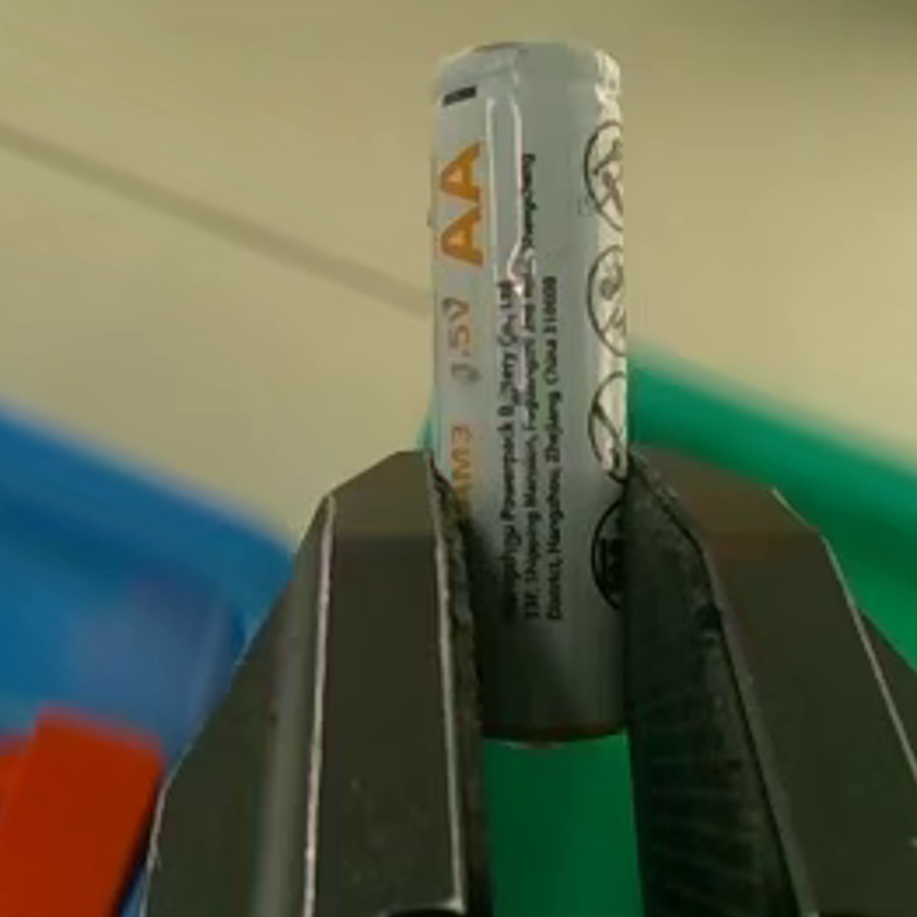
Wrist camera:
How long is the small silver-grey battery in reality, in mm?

46

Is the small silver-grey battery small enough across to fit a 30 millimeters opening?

Yes.

